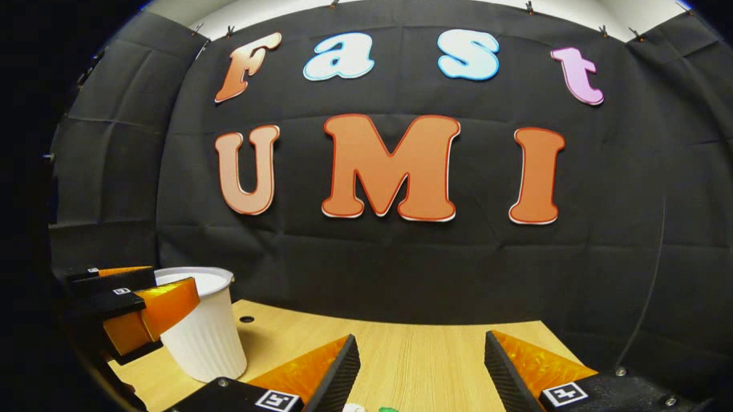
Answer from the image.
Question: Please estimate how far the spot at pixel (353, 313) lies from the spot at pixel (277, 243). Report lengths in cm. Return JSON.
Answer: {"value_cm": 34.0}

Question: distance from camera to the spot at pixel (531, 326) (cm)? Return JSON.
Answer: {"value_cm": 58.0}

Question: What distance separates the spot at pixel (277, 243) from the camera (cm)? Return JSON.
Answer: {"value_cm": 76.9}

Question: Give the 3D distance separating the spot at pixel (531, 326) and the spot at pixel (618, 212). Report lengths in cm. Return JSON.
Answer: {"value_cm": 51.0}

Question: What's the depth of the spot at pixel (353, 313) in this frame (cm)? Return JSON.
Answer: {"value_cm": 73.2}

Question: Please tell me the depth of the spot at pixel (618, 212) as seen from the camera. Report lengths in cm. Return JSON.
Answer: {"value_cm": 51.3}

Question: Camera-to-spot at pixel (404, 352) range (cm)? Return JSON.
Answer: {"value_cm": 53.7}

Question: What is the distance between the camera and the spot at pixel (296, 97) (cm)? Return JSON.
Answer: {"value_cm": 73.0}

